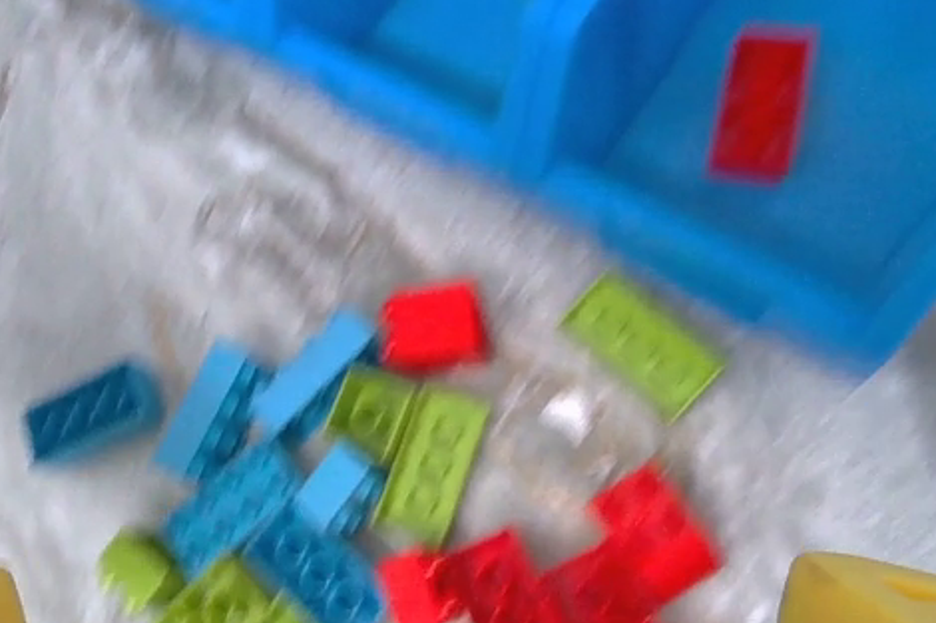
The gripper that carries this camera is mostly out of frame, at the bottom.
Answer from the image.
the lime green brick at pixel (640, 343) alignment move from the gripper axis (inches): 4.2 right / 3.4 down
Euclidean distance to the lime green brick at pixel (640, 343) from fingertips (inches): 10.3
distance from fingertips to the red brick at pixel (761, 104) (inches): 12.3
